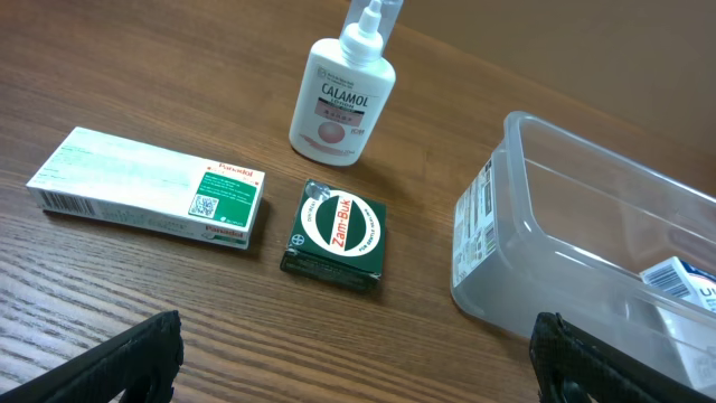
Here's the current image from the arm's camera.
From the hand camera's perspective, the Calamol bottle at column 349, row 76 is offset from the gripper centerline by 0.041 m up.
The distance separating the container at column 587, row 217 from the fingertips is 0.300 m.
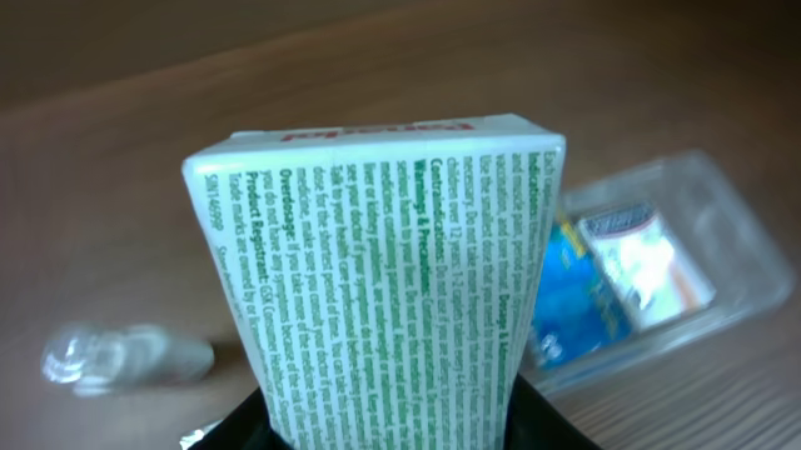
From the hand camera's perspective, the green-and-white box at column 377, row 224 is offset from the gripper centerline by 0.048 m up.
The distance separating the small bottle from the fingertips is 0.232 m.
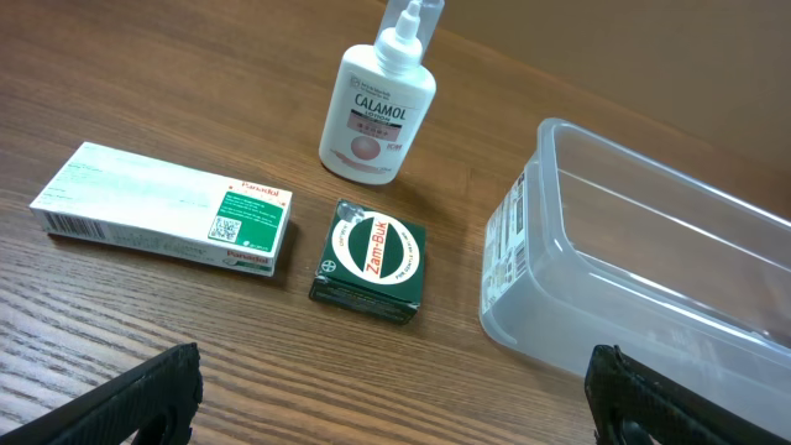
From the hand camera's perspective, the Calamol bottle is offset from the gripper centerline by 0.039 m up.
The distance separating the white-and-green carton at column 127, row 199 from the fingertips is 0.186 m.
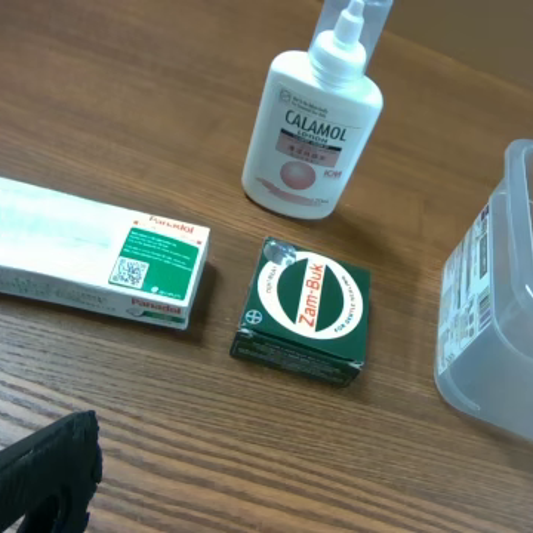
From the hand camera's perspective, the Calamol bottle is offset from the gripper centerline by 0.041 m up.
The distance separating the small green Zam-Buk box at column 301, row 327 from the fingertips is 0.134 m.
